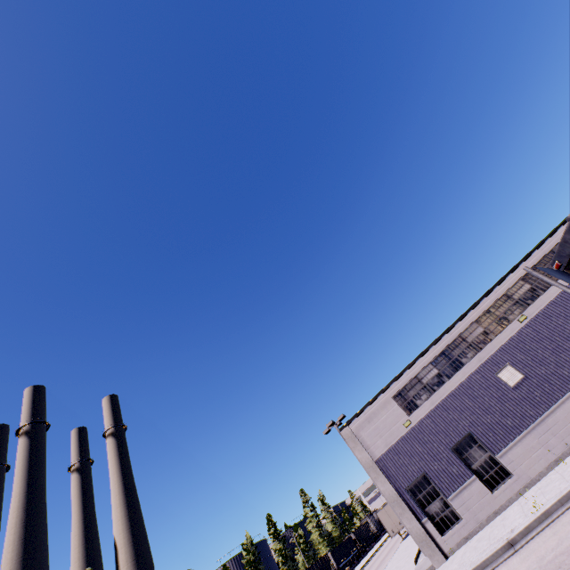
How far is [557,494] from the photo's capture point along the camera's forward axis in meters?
11.0

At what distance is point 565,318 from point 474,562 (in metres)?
13.4

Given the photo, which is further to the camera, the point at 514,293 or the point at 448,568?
the point at 514,293

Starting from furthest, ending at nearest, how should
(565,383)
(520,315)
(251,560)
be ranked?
(251,560) → (520,315) → (565,383)

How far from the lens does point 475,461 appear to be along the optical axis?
1574cm

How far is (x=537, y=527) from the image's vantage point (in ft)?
34.7

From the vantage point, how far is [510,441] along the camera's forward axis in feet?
50.1

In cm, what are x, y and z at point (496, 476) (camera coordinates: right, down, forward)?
(1121, 1012, 1510)

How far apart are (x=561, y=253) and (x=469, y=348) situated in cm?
1788

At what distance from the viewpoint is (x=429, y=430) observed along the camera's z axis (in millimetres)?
17203

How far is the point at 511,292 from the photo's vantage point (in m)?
18.2

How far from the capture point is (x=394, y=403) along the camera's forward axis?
1875 cm

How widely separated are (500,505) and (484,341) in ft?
27.9

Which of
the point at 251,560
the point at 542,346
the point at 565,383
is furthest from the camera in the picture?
the point at 251,560

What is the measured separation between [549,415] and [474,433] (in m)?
3.70

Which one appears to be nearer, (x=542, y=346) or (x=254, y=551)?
(x=542, y=346)

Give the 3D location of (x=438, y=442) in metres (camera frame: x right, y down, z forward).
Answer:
(9.04, 9.25, 16.77)

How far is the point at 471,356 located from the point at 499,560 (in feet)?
32.6

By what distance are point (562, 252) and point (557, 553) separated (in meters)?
11.0

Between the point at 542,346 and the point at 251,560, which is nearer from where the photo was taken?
the point at 542,346

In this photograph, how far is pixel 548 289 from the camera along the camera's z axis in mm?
17266

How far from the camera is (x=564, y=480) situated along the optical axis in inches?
464

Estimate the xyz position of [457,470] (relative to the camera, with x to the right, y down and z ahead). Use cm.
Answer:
(958, 1032, 1584)
